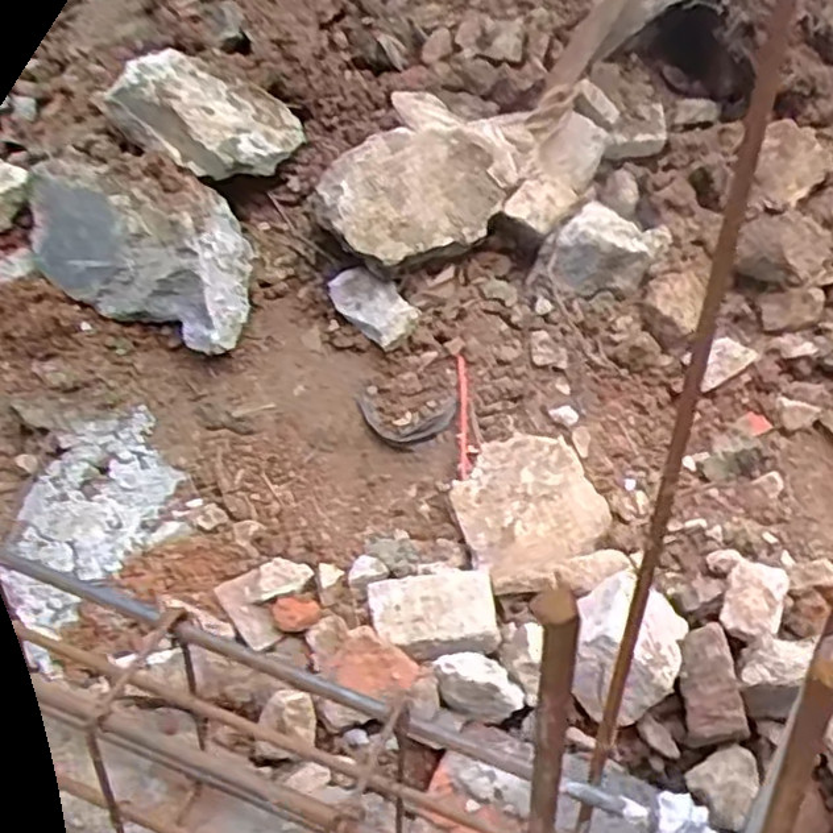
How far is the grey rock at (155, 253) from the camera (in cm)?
90.6
